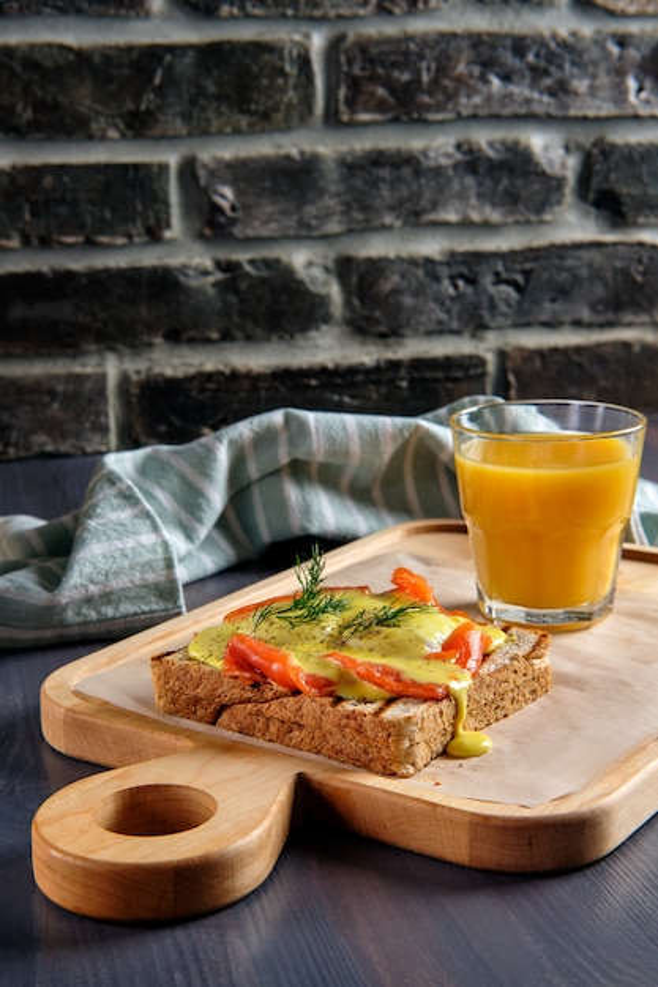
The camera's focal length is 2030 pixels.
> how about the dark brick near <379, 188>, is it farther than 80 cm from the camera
yes
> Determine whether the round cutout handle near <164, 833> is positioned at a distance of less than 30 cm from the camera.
no
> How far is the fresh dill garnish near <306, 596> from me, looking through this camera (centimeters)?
Roughly 75.7 cm.
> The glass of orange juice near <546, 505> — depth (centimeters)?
About 82.4 cm from the camera.
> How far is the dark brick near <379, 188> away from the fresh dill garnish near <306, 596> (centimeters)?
Looks like 49.1 cm.
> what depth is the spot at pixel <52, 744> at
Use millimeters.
The depth is 744 mm.
